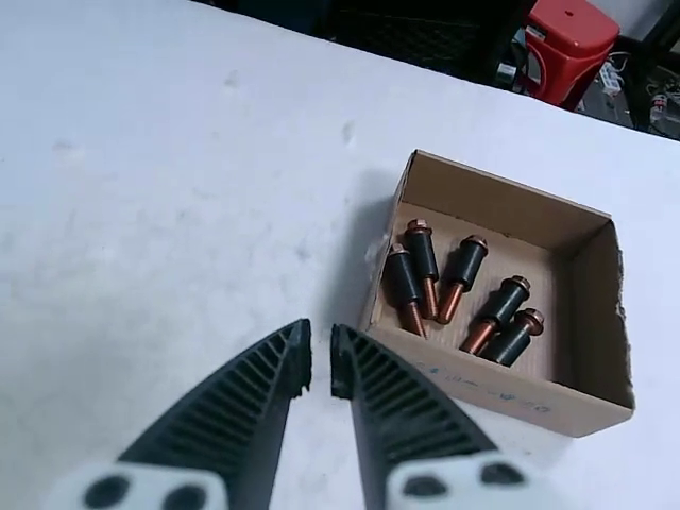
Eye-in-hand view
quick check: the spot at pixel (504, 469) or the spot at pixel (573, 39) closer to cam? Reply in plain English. In the depth comparison of the spot at pixel (504, 469) and the spot at pixel (573, 39), the closer one is the spot at pixel (504, 469).
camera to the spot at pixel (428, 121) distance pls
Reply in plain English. In camera coordinates, the spot at pixel (428, 121) has a depth of 0.439 metres.
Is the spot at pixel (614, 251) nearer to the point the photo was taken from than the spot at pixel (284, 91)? yes
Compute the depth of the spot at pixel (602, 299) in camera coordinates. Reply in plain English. The spot at pixel (602, 299) is at a depth of 0.325 metres.
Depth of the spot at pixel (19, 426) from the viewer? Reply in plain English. The range from the camera to the spot at pixel (19, 426) is 0.243 metres.
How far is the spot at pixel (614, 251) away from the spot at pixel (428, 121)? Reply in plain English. In the real scene, the spot at pixel (614, 251) and the spot at pixel (428, 121) are separated by 0.195 metres, point to point.
